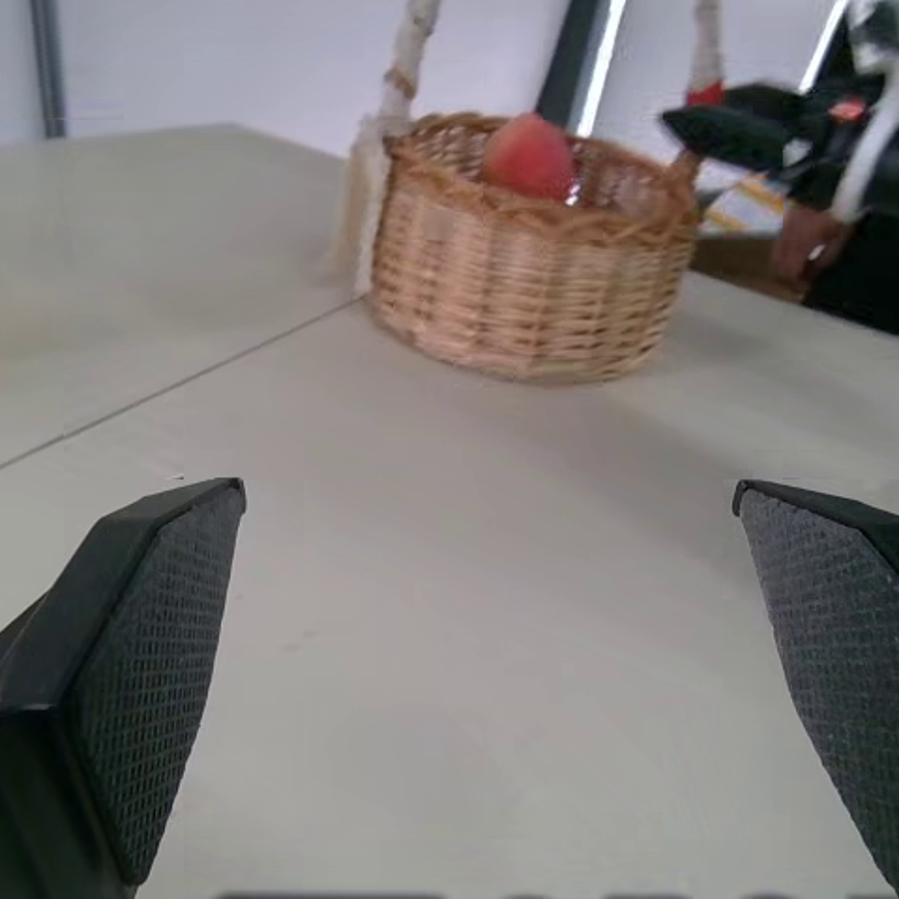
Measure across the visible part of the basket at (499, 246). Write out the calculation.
Real span ≈ 18.2 cm
Opposite edges: (380, 217), (677, 289)
Apparent span = sqrt((677 - 380)^2 + (289 - 217)^2) = 306 px
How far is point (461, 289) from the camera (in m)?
0.406
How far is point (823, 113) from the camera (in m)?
0.380
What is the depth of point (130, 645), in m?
0.068
